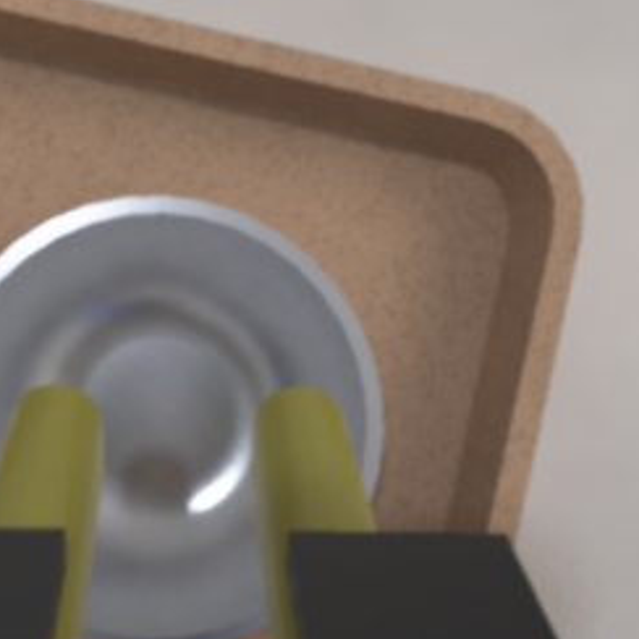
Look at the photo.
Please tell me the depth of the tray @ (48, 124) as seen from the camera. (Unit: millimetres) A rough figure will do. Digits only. 182
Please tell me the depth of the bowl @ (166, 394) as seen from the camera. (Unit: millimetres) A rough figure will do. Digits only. 181
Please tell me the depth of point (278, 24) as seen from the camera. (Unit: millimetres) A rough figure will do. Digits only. 195
